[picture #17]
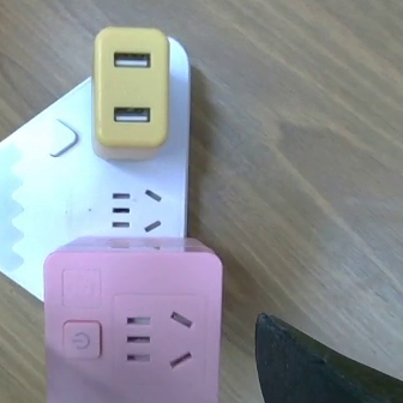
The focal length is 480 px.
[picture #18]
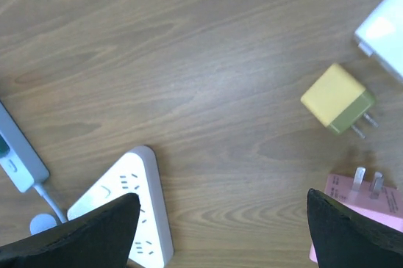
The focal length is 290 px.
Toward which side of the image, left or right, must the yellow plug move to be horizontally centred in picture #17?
right
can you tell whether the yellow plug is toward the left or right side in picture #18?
right
